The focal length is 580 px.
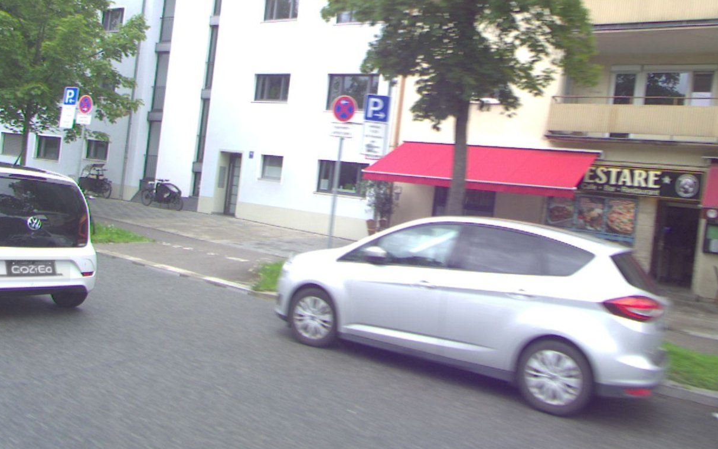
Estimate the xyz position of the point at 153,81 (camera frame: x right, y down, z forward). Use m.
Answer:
(-8.83, -5.95, 25.69)

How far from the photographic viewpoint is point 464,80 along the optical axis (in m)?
7.72

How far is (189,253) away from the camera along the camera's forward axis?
42.2 ft

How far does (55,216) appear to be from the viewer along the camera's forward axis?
5728 mm

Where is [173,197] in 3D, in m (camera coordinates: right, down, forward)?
(-7.13, -1.01, 23.00)

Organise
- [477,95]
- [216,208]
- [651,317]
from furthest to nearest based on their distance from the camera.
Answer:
[216,208] → [477,95] → [651,317]

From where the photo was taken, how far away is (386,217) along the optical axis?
17.7 metres

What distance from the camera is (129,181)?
25.6 metres

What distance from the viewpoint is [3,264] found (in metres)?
5.38

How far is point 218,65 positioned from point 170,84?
3199 mm

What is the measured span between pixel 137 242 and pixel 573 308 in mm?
11482

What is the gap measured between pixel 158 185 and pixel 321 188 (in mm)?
7144

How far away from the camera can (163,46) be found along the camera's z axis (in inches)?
995

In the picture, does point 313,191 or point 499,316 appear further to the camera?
point 313,191

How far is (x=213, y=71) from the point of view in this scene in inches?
900

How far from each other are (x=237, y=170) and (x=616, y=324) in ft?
64.9

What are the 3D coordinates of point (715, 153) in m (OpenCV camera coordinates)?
(8.53, -1.63, 13.41)

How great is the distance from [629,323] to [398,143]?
13995 millimetres

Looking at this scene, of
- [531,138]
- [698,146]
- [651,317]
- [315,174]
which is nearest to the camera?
[651,317]

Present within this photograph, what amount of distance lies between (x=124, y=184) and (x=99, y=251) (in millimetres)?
20822

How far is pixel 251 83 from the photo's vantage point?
72.0ft

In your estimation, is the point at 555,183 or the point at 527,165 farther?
the point at 527,165

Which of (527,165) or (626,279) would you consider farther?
(527,165)
